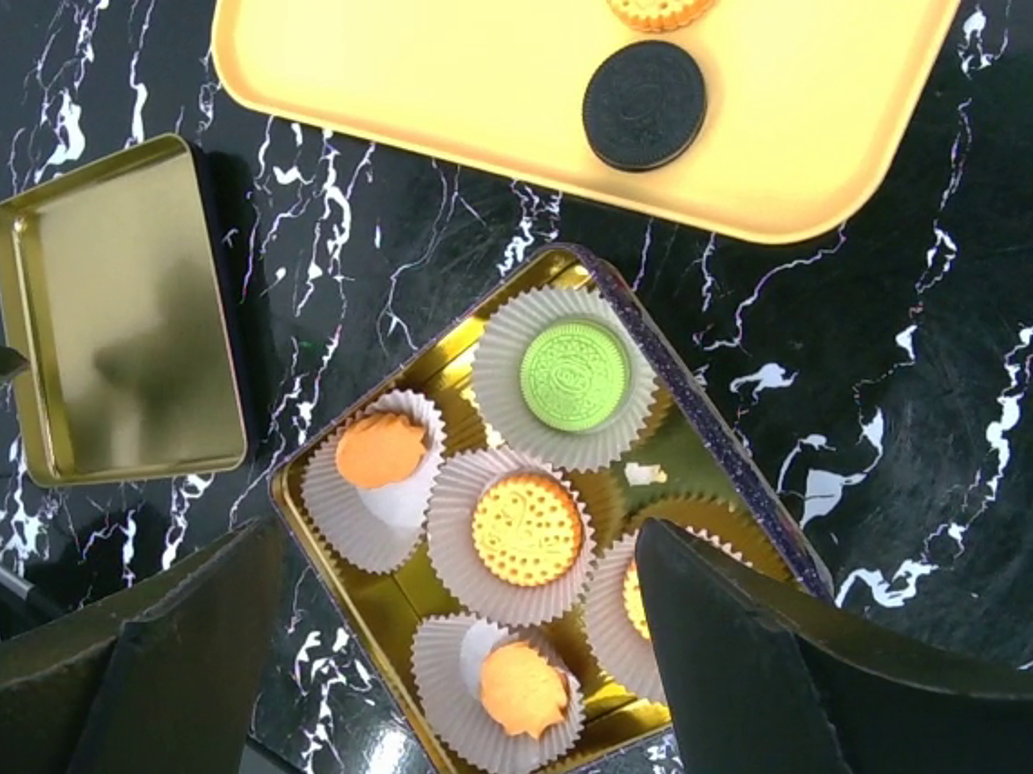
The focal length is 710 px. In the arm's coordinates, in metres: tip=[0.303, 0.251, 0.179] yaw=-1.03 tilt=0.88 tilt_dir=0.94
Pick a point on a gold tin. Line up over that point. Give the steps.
Gold tin: pixel (105, 266)
Spot straight below the gripper: (609, 466)
Gap right in the picture ≈ -0.300 m
Gap up in the picture ≈ 0.102 m
Picture right, in the arm's axes = (cos(yaw), sin(yaw)) = (cos(-1.03), sin(-1.03)) = (0.515, -0.857)
Picture up, in the arm's axes = (-sin(yaw), cos(yaw)) = (0.857, 0.515)
Move = gap right × picture right + gap up × picture up = -0.300 × (0.515, -0.857) + 0.102 × (0.857, 0.515) = (-0.067, 0.310) m
New position = tip + move = (0.303, 0.251) + (-0.067, 0.310) = (0.236, 0.561) m
Length of the move = √((-0.067)² + 0.310²) = 0.317 m
Already lined up (within 0.02 m)? 0.317 ≥ 0.02, so no
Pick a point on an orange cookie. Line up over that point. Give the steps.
Orange cookie: pixel (527, 525)
Spot straight below the gripper: (609, 466)
Gap right in the picture ≈ -0.039 m
Gap up in the picture ≈ -0.028 m
Picture right, in the arm's axes = (cos(yaw), sin(yaw)) = (cos(-1.03), sin(-1.03)) = (0.515, -0.857)
Picture up, in the arm's axes = (-sin(yaw), cos(yaw)) = (0.857, 0.515)
Move = gap right × picture right + gap up × picture up = -0.039 × (0.515, -0.857) + (-0.028) × (0.857, 0.515) = (-0.044, 0.019) m
New position = tip + move = (0.303, 0.251) + (-0.044, 0.019) = (0.259, 0.270) m
Length of the move = √((-0.044)² + 0.019²) = 0.048 m
Already lined up (within 0.02 m)? 0.048 ≥ 0.02, so no
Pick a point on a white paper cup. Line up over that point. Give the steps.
White paper cup: pixel (451, 646)
Spot straight below the gripper: (609, 466)
Gap right in the picture ≈ -0.071 m
Gap up in the picture ≈ -0.082 m
Picture right, in the arm's axes = (cos(yaw), sin(yaw)) = (cos(-1.03), sin(-1.03)) = (0.515, -0.857)
Picture up, in the arm's axes = (-sin(yaw), cos(yaw)) = (0.857, 0.515)
Move = gap right × picture right + gap up × picture up = -0.071 × (0.515, -0.857) + (-0.082) × (0.857, 0.515) = (-0.107, 0.019) m
New position = tip + move = (0.303, 0.251) + (-0.107, 0.019) = (0.196, 0.270) m
Length of the move = √((-0.107)² + 0.019²) = 0.109 m
Already lined up (within 0.02 m)? 0.109 ≥ 0.02, so no
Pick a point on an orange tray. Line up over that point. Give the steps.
Orange tray: pixel (476, 82)
Spot straight below the gripper: (609, 466)
Gap right in the picture ≈ -0.063 m
Gap up in the picture ≈ 0.161 m
Picture right, in the arm's axes = (cos(yaw), sin(yaw)) = (cos(-1.03), sin(-1.03)) = (0.515, -0.857)
Picture up, in the arm's axes = (-sin(yaw), cos(yaw)) = (0.857, 0.515)
Move = gap right × picture right + gap up × picture up = -0.063 × (0.515, -0.857) + 0.161 × (0.857, 0.515) = (0.106, 0.137) m
New position = tip + move = (0.303, 0.251) + (0.106, 0.137) = (0.409, 0.388) m
Length of the move = √(0.106² + 0.137²) = 0.173 m
Already lined up (within 0.02 m)? 0.173 ≥ 0.02, so no
